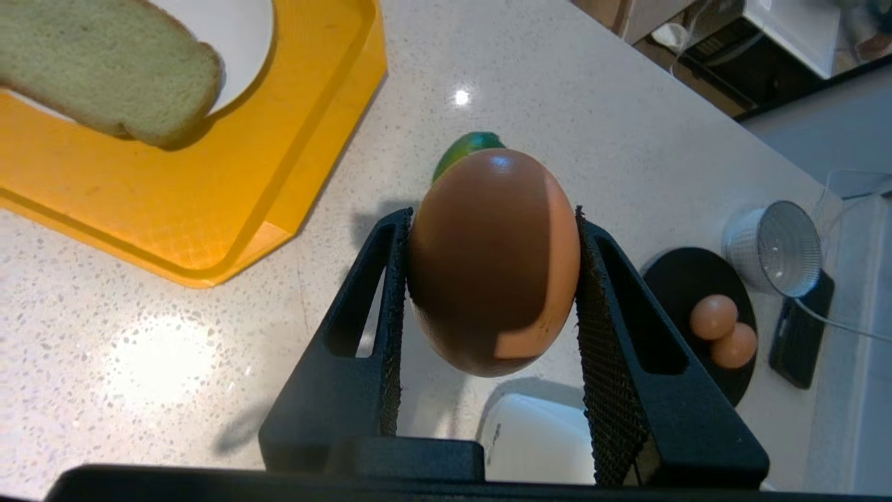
farther from camera (the egg vs the striped bowl):
the striped bowl
the egg breadth:
4 cm
the black dish z-depth:
52 cm
